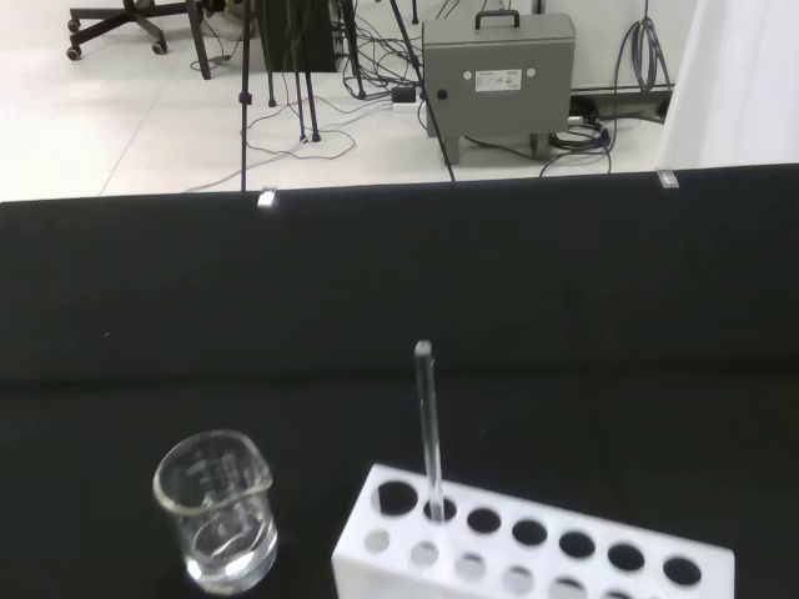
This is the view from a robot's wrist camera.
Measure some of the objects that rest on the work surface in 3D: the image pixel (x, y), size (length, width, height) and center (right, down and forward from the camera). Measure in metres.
- glass beaker: [214, 486]; [0.072, 0.068, 0.097]; [-0.124, 0.150, 0.537] m

